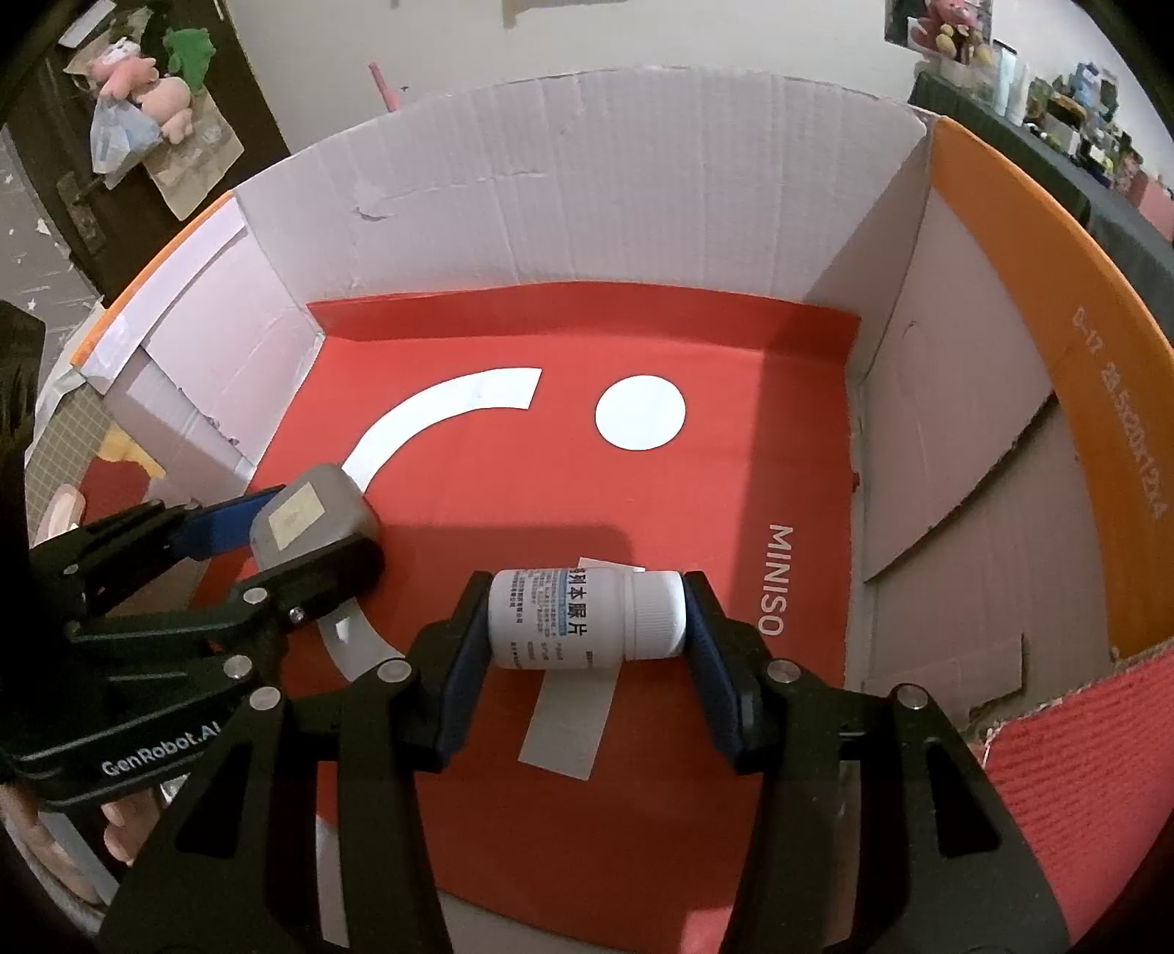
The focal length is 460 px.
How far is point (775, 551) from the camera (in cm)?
12.6
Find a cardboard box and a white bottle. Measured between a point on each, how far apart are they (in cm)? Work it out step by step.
Cardboard box: pixel (899, 240), depth ~ 10.0 cm
White bottle: pixel (596, 617), depth ~ 9.7 cm
Difference in the image plane ~ 13.8 cm
Depth difference = 10.0 - 9.7 = 0.3 cm
Total distance = sqrt(difference in the image plane**2 + depth difference**2) = sqrt(13.8**2 + 0.3**2) = 13.8 cm
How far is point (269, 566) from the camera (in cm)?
12.4
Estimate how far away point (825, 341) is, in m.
0.144
